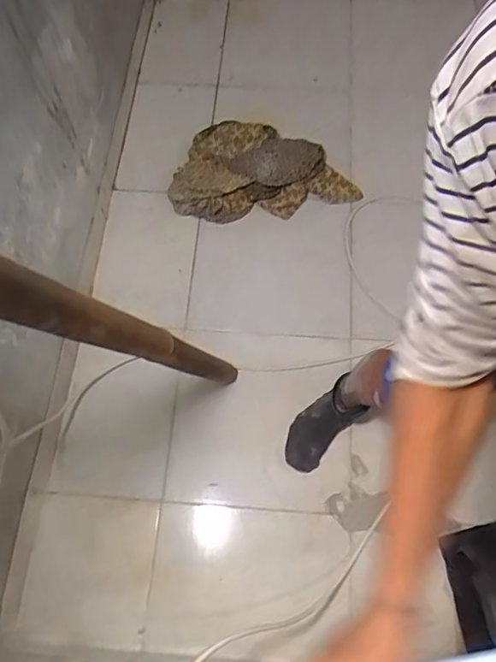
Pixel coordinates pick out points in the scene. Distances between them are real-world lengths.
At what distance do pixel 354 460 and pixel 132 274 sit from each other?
70.1 centimetres

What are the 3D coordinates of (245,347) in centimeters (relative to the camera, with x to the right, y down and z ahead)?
(-0.5, 4.0, 123.9)

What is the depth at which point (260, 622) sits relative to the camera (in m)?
1.013

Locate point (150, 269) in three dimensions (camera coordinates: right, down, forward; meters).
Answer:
(-0.252, -0.159, 1.346)

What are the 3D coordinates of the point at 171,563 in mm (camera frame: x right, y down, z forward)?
(-160, 486, 1082)

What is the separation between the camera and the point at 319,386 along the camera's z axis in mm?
1201

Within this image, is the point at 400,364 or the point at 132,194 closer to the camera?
the point at 400,364

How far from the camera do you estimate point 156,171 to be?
1.579 m

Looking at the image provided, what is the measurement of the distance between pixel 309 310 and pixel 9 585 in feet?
2.876

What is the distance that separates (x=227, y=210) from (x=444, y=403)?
104.3cm

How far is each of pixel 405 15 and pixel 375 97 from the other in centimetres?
26.6

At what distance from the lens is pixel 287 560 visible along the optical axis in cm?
106.6

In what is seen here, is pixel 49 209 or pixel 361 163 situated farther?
pixel 361 163

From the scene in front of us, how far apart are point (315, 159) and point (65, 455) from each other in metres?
0.981

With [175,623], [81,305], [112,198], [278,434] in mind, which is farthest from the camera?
[112,198]

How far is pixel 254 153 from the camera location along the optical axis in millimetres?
1363

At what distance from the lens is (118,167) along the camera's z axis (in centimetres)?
145.3

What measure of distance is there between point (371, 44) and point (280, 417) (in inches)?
45.94

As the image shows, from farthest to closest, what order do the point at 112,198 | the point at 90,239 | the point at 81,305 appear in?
the point at 112,198 → the point at 90,239 → the point at 81,305

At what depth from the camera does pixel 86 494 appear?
3.718 ft

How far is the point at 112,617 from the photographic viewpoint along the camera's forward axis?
1.019m

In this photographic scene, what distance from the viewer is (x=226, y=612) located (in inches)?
40.67

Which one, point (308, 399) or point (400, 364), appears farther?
point (308, 399)
